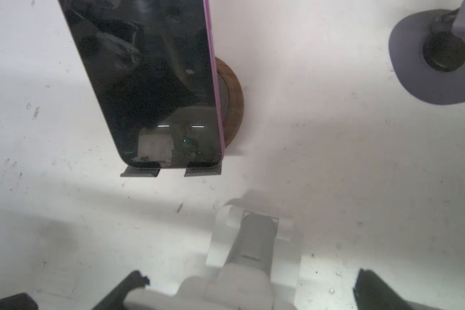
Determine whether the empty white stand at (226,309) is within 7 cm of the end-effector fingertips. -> Yes.
